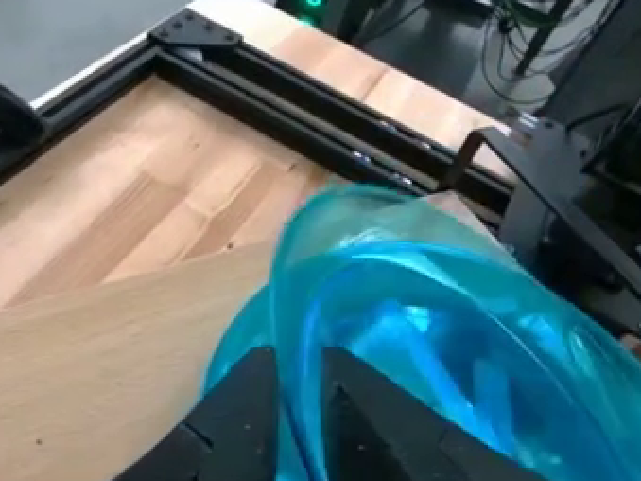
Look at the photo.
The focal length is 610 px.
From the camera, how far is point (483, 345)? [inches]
~7.9 in
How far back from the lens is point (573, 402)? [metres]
~0.195 m
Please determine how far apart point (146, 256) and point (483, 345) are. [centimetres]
~24.0 cm
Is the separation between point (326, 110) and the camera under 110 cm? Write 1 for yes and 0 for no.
1
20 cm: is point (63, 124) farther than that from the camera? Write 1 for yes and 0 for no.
1
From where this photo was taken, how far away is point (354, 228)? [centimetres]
~22.0 cm
